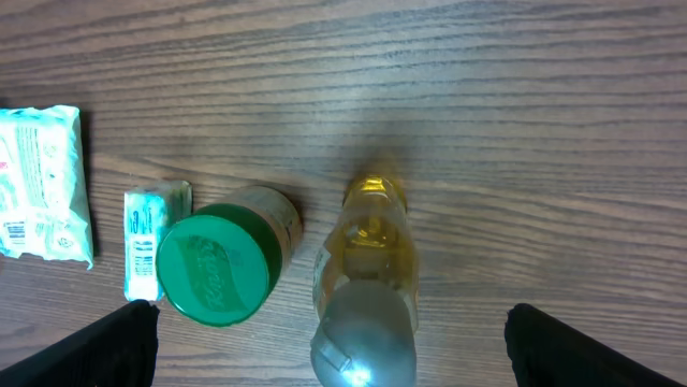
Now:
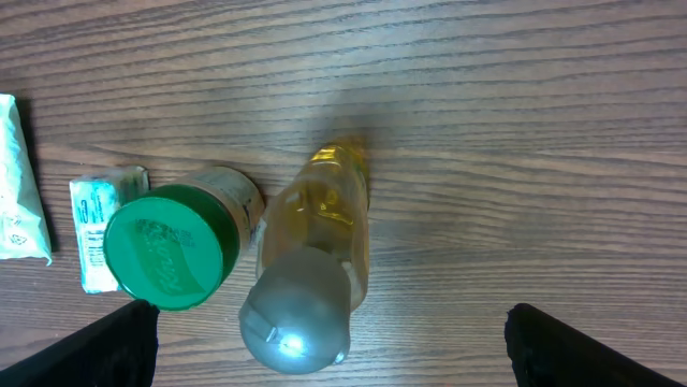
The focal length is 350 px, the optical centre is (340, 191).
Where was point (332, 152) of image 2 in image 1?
[379, 183]
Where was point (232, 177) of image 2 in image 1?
[275, 199]
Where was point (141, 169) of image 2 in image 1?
[186, 183]
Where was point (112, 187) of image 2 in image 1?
[162, 200]
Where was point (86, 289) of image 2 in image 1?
[127, 296]
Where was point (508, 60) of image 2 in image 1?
[551, 103]
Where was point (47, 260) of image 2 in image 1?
[88, 264]
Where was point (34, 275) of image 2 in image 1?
[73, 278]
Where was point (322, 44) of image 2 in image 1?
[371, 77]
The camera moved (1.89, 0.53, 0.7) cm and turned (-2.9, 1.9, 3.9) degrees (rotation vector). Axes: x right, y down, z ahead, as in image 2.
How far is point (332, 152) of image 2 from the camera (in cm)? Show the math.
Same point in image 1: (379, 183)
Lens distortion: small
Without the rotation = (379, 183) rotated by (2.9, -1.9, -3.9) degrees = (366, 163)
Disparity in x = 366 - 332 = 34 px
Pixels from centre = 366 - 340 = 26 px
Depth = (focal length × move right - pixels from centre × move ahead) / disparity = (350 × 1.89 - 26 × 0.7) / 34 = (661.5 - 18.2) / 34 = 643.3 / 34 = 18.9 cm
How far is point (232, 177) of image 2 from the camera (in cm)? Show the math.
Same point in image 1: (275, 199)
Lens distortion: small
Without the rotation = (275, 199) rotated by (2.9, -1.9, -3.9) degrees = (263, 186)
Disparity in x = 263 - 232 = 31 px
Pixels from centre = 263 - 340 = -77 px
Depth = (focal length × move right - pixels from centre × move ahead) / disparity = (350 × 1.89 - (-77) × 0.7) / 31 = (661.5 - (-53.9)) / 31 = 715.4 / 31 = 23.1 cm
